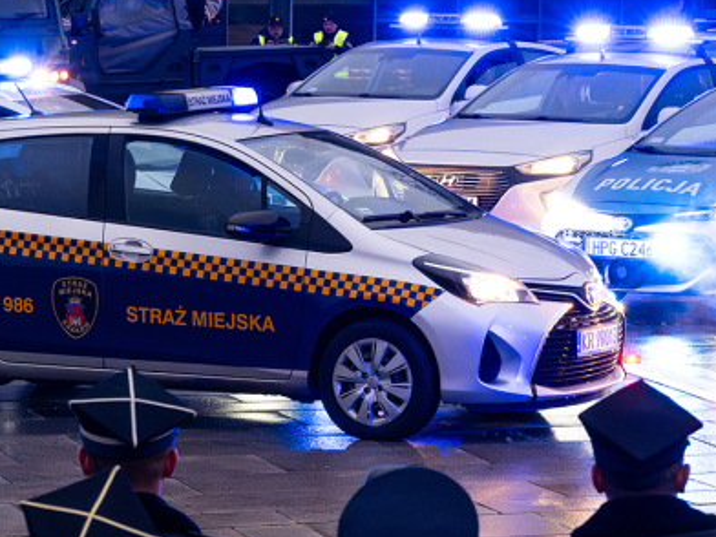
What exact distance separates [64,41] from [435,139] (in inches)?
356

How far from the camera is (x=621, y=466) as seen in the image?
14.0 feet

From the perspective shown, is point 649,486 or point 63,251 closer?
point 649,486

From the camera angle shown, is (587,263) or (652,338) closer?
(587,263)

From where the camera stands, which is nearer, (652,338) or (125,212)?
(125,212)

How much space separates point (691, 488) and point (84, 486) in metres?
6.29

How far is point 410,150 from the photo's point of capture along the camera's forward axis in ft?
56.3

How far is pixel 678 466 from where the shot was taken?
4.32m

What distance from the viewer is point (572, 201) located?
15.1 metres

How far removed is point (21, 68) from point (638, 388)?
1307 centimetres

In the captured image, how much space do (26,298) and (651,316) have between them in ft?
18.4

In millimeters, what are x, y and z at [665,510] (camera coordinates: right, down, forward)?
(625, 493, 4255)

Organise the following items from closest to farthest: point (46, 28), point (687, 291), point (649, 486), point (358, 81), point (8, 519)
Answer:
point (649, 486)
point (8, 519)
point (687, 291)
point (358, 81)
point (46, 28)

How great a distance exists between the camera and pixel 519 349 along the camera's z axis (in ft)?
36.4

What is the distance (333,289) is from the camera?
11.2 meters

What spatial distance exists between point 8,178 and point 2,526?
3050 mm

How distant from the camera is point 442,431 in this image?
1160 centimetres

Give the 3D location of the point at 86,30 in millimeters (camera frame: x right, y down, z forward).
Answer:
(-3278, -2898, 25900)

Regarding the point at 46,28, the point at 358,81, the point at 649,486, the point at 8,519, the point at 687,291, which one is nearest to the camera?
the point at 649,486

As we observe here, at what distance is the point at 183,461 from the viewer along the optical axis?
1095cm

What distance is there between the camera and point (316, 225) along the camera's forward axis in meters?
11.4

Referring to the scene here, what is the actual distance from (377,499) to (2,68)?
44.0 ft

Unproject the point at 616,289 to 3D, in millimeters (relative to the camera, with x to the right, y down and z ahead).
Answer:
(1804, 148, 14630)
